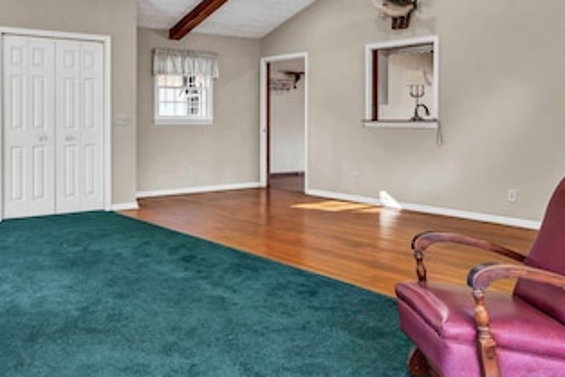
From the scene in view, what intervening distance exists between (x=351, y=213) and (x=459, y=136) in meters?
1.45

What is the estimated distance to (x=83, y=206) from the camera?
6.28 metres

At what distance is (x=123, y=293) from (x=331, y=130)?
478 cm

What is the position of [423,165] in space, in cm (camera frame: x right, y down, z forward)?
(159, -30, 670)

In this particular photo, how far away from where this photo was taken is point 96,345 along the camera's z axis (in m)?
2.67

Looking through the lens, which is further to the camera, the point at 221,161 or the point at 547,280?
the point at 221,161

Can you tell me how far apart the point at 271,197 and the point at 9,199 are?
3487mm

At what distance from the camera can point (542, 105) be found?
5664 millimetres

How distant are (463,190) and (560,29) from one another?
187cm

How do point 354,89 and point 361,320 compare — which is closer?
point 361,320

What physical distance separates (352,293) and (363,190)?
3851 millimetres

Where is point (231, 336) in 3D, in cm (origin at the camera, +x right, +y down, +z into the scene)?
(-27, 74, 287)

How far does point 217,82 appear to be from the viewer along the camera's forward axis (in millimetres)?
8308

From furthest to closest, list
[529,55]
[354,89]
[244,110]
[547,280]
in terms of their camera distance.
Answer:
[244,110], [354,89], [529,55], [547,280]

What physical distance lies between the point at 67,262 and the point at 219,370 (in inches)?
82.5

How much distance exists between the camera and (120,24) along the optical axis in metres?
6.23

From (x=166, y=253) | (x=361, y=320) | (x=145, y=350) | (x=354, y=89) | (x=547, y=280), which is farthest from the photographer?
(x=354, y=89)

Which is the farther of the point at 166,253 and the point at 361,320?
the point at 166,253

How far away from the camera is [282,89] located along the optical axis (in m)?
10.2

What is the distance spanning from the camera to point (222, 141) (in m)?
8.52

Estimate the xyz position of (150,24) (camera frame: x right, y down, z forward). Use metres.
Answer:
(-1.88, -2.33, 7.44)

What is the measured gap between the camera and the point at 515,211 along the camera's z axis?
598 centimetres

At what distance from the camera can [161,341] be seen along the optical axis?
276 cm
